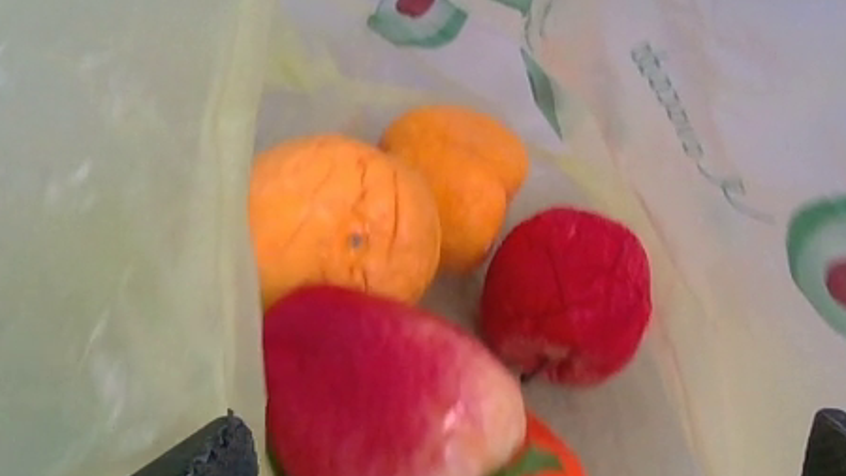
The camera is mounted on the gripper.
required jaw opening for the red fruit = 61 millimeters
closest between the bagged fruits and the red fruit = The bagged fruits
